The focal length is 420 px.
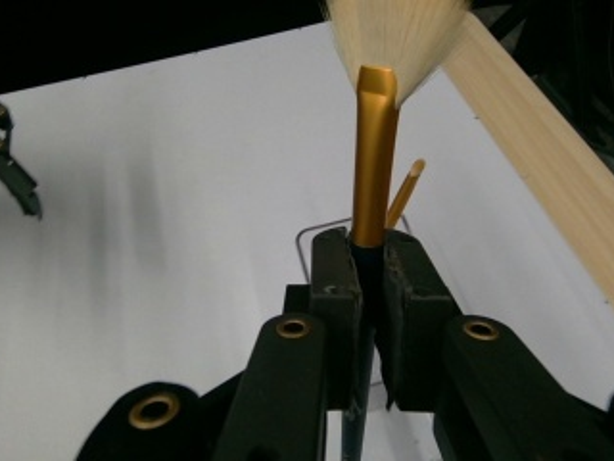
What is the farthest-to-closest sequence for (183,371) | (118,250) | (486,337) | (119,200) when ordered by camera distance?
(119,200)
(118,250)
(183,371)
(486,337)

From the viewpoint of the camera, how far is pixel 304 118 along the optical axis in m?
0.42

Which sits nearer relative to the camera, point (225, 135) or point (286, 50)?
point (225, 135)

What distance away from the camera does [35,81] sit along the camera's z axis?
19.53 inches

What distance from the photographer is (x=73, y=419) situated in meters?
0.28

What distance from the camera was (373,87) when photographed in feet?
0.26

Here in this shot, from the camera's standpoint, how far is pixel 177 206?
0.37 metres

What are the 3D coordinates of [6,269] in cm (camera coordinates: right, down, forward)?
(-24.7, 3.2, 35.0)

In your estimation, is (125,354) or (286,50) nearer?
(125,354)

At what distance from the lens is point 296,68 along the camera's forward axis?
456 mm

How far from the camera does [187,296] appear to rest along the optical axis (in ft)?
1.07

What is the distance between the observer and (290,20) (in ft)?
1.66

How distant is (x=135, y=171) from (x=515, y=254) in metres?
0.34

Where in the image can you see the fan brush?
(377, 152)

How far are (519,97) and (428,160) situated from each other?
0.532ft

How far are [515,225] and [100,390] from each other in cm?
33.8

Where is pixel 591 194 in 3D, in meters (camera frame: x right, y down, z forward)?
(0.264, -0.033, 0.375)

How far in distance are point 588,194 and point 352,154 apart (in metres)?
0.22
